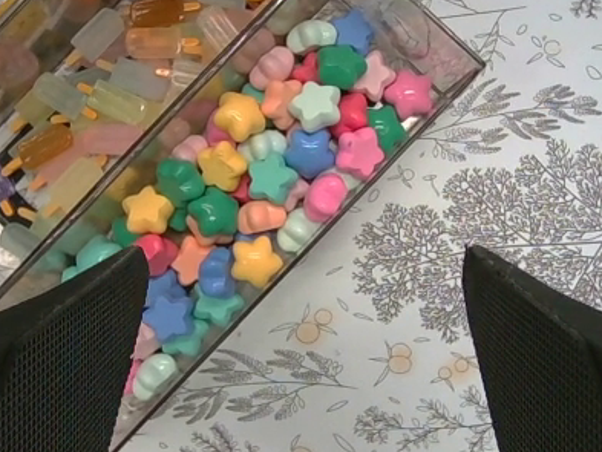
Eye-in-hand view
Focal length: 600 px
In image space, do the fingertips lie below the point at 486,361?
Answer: No.
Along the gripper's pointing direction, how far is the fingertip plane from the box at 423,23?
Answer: 0.125 meters forward.
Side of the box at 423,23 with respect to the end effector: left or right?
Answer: Hmm, right.
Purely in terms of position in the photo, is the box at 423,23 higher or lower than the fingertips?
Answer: In the photo, the box at 423,23 appears higher than the fingertips.
